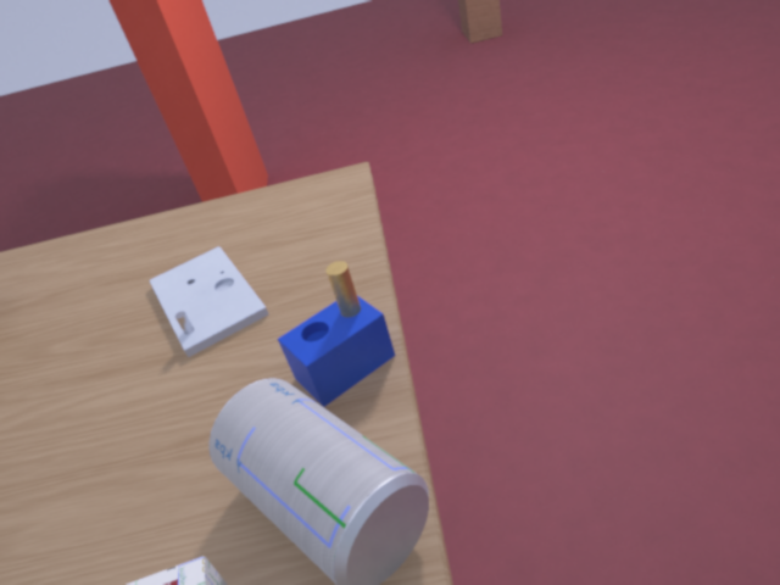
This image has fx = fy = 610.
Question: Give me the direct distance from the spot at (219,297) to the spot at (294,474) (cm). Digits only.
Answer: 26.5

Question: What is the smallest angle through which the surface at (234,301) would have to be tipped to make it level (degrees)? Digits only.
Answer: 0

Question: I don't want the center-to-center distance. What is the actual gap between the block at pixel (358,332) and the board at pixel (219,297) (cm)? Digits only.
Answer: 8.4

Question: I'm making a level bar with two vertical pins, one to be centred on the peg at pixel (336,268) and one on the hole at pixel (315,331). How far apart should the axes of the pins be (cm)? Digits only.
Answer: 3.0

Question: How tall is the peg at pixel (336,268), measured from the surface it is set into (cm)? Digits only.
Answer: 3.9

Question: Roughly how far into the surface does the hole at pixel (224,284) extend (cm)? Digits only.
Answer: 0.5

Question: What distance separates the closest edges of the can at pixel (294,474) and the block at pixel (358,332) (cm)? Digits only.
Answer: 1.6

